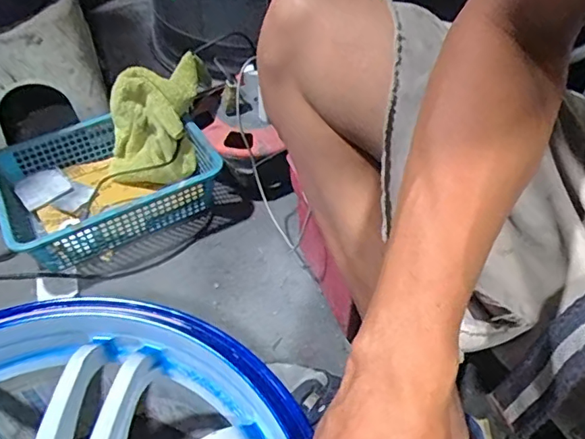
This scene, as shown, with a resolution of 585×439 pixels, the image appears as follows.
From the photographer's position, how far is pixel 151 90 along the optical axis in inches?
30.35

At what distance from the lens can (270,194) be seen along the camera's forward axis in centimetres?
84.3

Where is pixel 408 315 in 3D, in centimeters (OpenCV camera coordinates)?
(6.1, 5.0, 27.8)

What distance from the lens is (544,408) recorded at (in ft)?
1.162

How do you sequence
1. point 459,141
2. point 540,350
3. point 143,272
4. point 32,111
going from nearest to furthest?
point 459,141 → point 540,350 → point 143,272 → point 32,111

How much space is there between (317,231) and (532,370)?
0.292m

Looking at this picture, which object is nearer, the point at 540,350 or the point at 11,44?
the point at 540,350

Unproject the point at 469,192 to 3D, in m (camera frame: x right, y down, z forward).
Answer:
(0.097, -0.015, 0.294)

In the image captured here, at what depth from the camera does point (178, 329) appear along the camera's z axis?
1.475 feet

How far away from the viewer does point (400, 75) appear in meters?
0.404

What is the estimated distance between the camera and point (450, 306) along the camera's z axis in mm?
276

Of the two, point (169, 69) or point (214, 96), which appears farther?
point (169, 69)

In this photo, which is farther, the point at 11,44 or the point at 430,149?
the point at 11,44

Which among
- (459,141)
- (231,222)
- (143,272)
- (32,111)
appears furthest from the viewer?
(32,111)

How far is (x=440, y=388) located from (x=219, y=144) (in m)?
0.577

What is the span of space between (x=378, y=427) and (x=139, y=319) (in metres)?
0.261

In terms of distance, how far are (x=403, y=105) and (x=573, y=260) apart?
160 mm

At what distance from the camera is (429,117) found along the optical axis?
1.061 ft

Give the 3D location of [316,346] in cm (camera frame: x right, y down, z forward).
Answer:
(2.9, 15.7, 64.9)

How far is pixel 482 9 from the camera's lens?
0.320 meters

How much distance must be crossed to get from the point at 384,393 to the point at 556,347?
0.417 feet

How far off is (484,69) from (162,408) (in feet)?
1.433

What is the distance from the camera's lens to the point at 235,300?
0.695m
